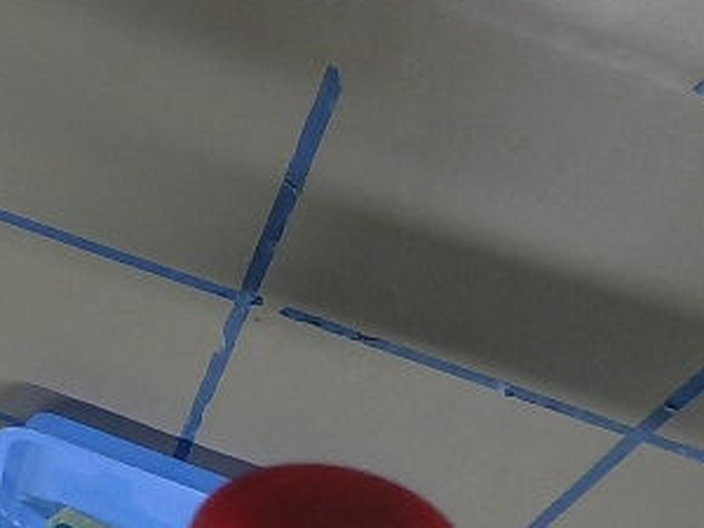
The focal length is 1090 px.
The range from the camera to point column 493, row 29 is 0.456 m.
Point column 691, row 285 lies at roughly 0.555 m from the camera.
Of point column 57, row 158 and point column 529, row 465, the lower depth value goes to point column 57, row 158.
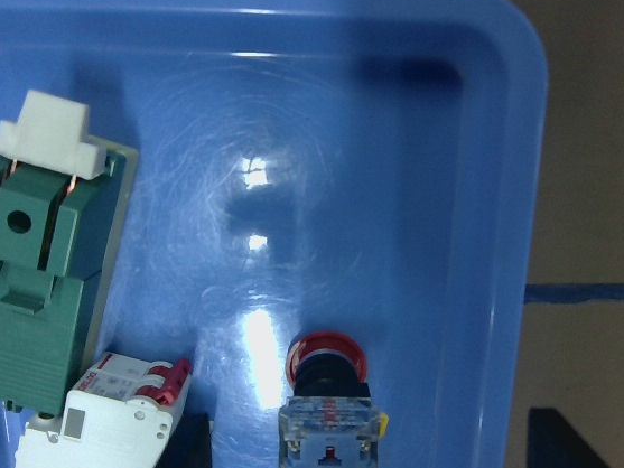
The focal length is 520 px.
The range from the camera to point column 223, row 55 is 0.217 m.
Point column 142, row 430 lies at roughly 0.223 m from the camera.
Of point column 67, row 410 and point column 509, row 449, the lower depth value goes to point column 67, row 410.
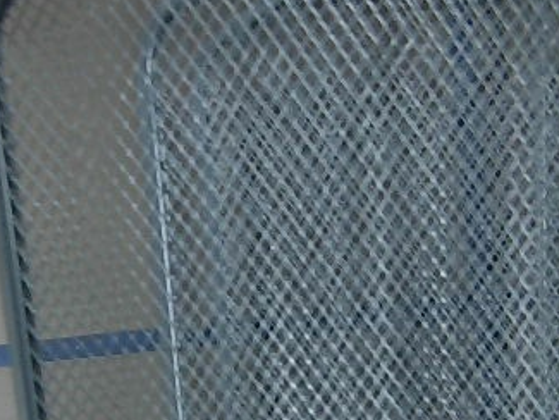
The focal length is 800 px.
The range from the camera to point column 71, row 317 is 0.338 m.
Point column 389, row 190 lies at roughly 0.326 m from the camera.
